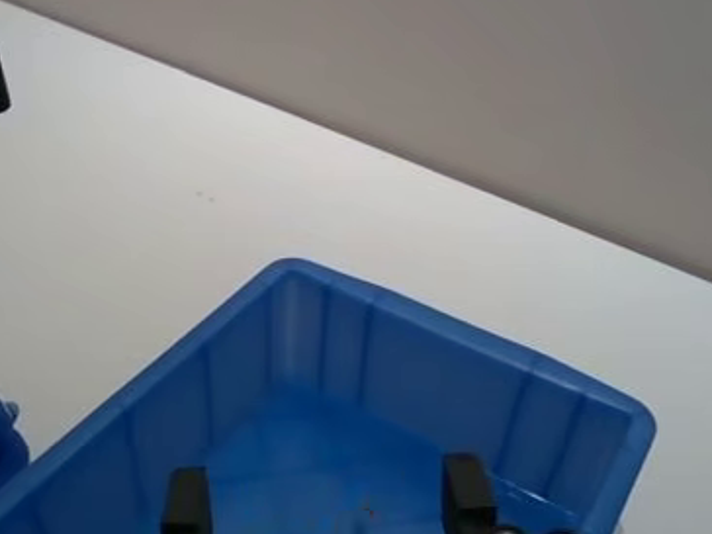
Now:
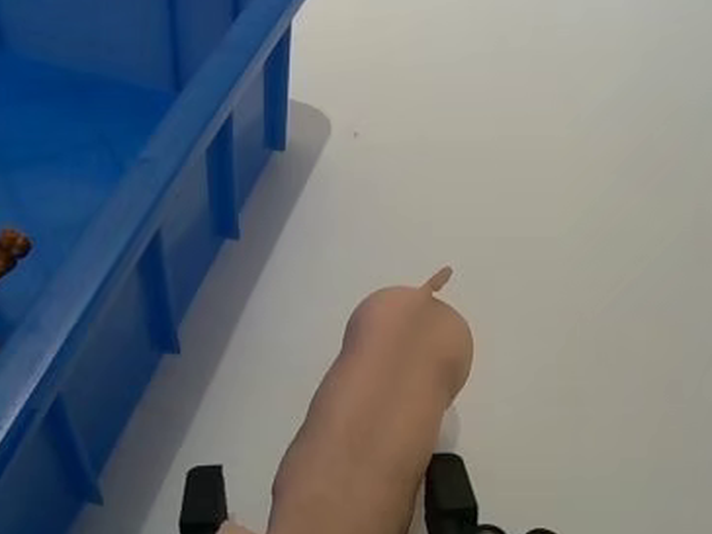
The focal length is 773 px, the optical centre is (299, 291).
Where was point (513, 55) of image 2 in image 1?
out of view
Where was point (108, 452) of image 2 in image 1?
out of view
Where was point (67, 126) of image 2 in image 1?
[409, 492]
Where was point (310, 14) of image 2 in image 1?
hidden
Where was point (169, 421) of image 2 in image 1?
out of view
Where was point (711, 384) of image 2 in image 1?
out of view
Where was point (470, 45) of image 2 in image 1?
out of view
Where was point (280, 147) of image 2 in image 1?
out of view
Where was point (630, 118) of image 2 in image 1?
out of view
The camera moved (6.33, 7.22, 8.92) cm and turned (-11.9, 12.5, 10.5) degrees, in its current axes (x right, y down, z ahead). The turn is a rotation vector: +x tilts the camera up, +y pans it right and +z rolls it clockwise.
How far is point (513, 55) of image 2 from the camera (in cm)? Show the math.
Same point in image 1: out of view, so can't triangulate
Depth by eye ≈ 32.2 cm
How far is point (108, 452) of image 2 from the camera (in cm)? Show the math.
Same point in image 1: out of view, so can't triangulate
Depth by eye ≈ 19.4 cm
